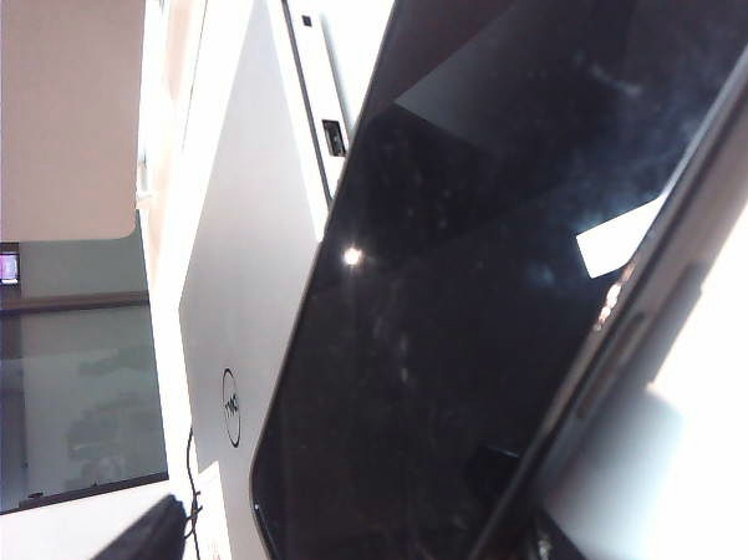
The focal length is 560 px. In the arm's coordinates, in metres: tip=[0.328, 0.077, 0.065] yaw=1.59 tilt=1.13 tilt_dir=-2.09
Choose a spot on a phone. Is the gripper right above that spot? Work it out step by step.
Phone: at (538, 136)
Spot straight below the gripper: (442, 497)
Gap right in the image: about 0.018 m
Gap up in the image: about 0.063 m
Image right, in the arm's axes = (cos(yaw), sin(yaw)) = (cos(1.59), sin(1.59)) = (-0.019, 1.000)
Image up, in the arm's axes = (-sin(yaw), cos(yaw)) = (-1.000, -0.019)
Move = gap right * image right + gap up * image up = 0.018 * (-0.019, 1.000) + 0.063 * (-1.000, -0.019) = (-0.063, 0.017) m
New position = tip + move = (0.328, 0.077) + (-0.063, 0.017) = (0.265, 0.094) m
Distance to move = sqrt((-0.063)^2 + 0.017^2) = 0.065 m
Lined up (within 0.02 m)? 0.065 >= 0.02, so no
